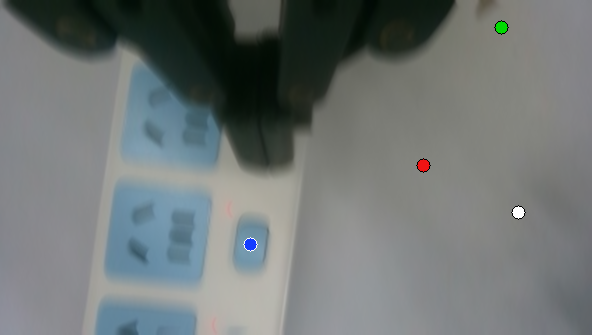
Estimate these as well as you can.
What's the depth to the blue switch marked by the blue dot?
That's 112 mm.
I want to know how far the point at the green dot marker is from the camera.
I'd estimate 149 mm.
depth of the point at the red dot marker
About 146 mm from the camera.
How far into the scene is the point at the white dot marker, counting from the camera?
It's roughly 149 mm from the lens.
